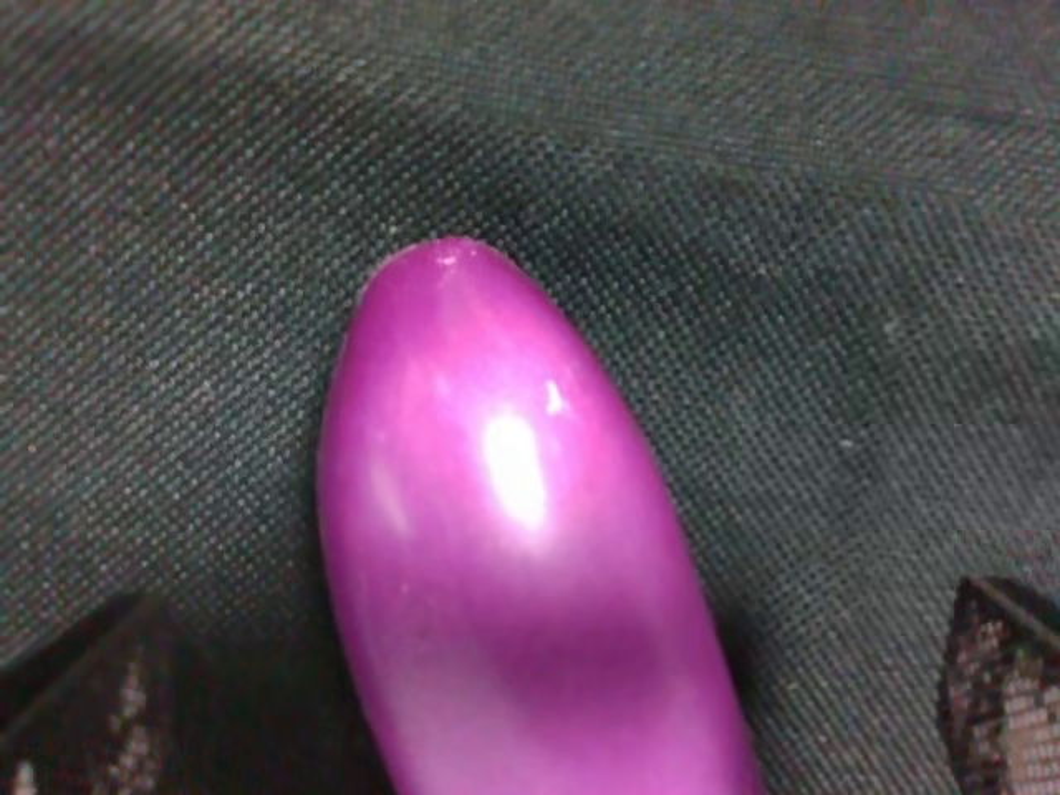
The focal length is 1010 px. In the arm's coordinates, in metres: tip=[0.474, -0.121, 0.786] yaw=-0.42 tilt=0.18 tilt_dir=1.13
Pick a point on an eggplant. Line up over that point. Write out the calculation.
Eggplant: pixel (515, 563)
Spot straight below the gripper: (553, 645)
Gap right in the picture ≈ -0.004 m
Gap up in the picture ≈ 0.010 m
Picture right, in the arm's axes = (cos(yaw), sin(yaw)) = (cos(-0.42), sin(-0.42)) = (0.913, -0.408)
Picture up, in the arm's axes = (-sin(yaw), cos(yaw)) = (0.408, 0.913)
Move = gap right × picture right + gap up × picture up = -0.004 × (0.913, -0.408) + 0.010 × (0.408, 0.913) = (0.000, 0.011) m
Target = tip + move = (0.474, -0.121) + (0.000, 0.011) = (0.474, -0.110) m
Distance to move = √(0.000² + 0.011²) = 0.011 m
Lined up before the move (within 0.02 m)? 0.011 < 0.02, so yes
